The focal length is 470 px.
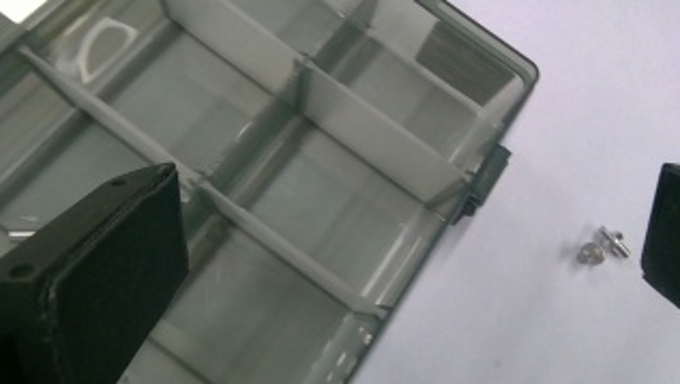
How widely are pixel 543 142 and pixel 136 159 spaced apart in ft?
0.54

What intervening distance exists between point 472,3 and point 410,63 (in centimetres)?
4.8

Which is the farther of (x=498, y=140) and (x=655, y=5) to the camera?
(x=655, y=5)

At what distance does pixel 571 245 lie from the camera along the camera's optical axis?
19.0 centimetres

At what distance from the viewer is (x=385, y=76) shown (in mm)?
193

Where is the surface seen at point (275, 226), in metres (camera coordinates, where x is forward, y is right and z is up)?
(0.174, -0.023, -0.012)

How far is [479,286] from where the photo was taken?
7.10 inches

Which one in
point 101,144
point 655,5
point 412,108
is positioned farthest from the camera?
point 655,5

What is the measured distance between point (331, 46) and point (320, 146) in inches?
1.60

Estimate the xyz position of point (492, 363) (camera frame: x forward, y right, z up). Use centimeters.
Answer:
(17.5, 5.7, -6.5)

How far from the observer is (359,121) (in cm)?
15.5

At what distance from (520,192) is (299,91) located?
10.1 centimetres

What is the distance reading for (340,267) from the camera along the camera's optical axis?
17.3 cm

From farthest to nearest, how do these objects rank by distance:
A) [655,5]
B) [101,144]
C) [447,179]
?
[655,5] > [101,144] > [447,179]

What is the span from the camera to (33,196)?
0.17m

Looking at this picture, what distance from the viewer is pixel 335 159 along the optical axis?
0.18 meters

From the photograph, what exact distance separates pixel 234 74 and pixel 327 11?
0.05m

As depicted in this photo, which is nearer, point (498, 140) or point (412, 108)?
point (498, 140)

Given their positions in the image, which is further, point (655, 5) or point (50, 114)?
point (655, 5)

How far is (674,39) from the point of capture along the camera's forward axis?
8.68 inches

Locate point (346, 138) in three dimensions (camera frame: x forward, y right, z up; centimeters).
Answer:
(17.5, 0.3, 2.0)

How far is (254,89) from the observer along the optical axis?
7.22 inches

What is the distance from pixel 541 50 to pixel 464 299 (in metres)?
0.12
